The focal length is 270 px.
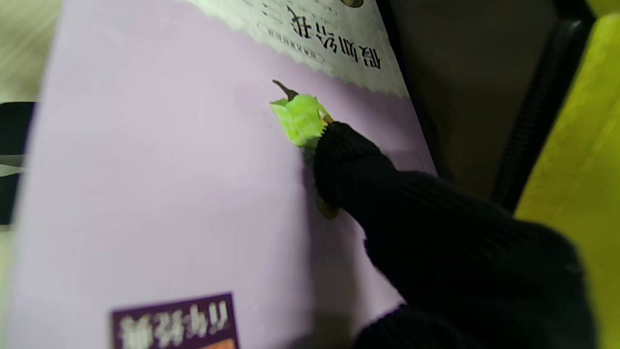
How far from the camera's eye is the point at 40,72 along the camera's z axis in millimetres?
144

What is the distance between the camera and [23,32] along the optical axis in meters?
0.143

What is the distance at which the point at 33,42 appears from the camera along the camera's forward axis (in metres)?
0.145

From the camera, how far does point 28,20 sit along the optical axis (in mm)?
146

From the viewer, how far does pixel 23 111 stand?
11.9 cm
